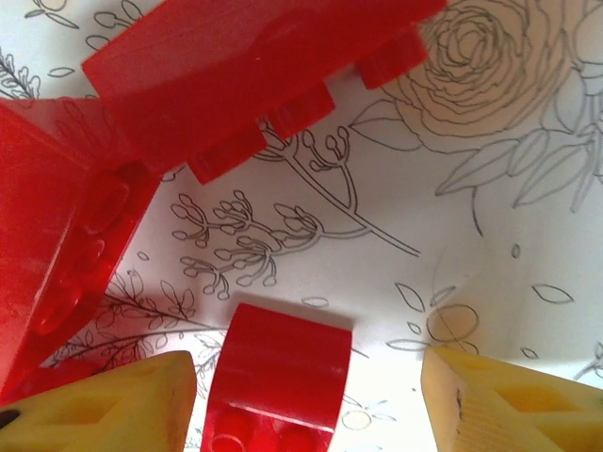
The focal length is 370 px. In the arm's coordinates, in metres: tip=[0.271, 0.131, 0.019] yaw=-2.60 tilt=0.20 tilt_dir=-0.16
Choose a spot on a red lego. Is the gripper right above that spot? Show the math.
Red lego: at (281, 371)
Going straight down, the gripper lands at: (308, 365)
Gap right in the picture ≈ -0.006 m
Gap up in the picture ≈ 0.002 m
Picture right, in the arm's axes = (cos(yaw), sin(yaw)) = (cos(-2.60), sin(-2.60)) = (-0.857, -0.516)
Picture up, in the arm's axes = (-sin(yaw), cos(yaw)) = (0.516, -0.857)
Move = gap right × picture right + gap up × picture up = -0.006 × (-0.857, -0.516) + 0.002 × (0.516, -0.857) = (0.006, 0.001) m
Goal = tip + move = (0.271, 0.131) + (0.006, 0.001) = (0.277, 0.132) m
Length of the move = √(0.006² + 0.001²) = 0.006 m
Lined up (within 0.02 m)? 0.006 < 0.02, so yes
